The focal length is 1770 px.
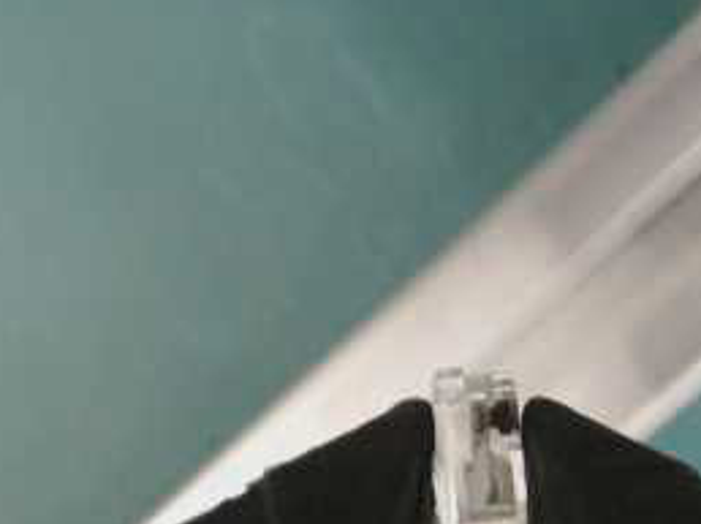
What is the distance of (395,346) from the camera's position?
204 millimetres

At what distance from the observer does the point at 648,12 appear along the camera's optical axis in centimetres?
22.0

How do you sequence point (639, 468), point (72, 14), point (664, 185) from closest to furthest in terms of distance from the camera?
point (639, 468) → point (664, 185) → point (72, 14)

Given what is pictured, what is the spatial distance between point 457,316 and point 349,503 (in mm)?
88

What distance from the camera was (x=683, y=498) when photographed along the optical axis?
11.1 centimetres

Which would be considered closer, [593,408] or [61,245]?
[593,408]

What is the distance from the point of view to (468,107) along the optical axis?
8.92 inches

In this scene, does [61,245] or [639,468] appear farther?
[61,245]

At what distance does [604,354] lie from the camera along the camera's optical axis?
0.648 ft

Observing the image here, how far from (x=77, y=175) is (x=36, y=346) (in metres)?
0.024

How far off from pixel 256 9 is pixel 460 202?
0.036 metres

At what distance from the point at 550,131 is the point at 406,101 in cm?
1.9

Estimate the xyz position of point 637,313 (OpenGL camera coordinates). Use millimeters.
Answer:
(32, -6, -196)

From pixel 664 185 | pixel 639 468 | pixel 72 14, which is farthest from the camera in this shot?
pixel 72 14

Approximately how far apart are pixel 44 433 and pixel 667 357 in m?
0.091

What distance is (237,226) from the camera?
9.23 inches

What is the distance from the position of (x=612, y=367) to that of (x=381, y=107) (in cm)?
5.1

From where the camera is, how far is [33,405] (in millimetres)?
244

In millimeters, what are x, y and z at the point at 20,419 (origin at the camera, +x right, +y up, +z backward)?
(-45, -22, -244)

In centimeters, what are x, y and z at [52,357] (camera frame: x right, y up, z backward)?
(-4.0, -1.3, -24.2)

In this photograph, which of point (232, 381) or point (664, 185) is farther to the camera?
point (232, 381)

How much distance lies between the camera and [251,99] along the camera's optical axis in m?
0.232

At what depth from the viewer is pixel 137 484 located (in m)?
0.243
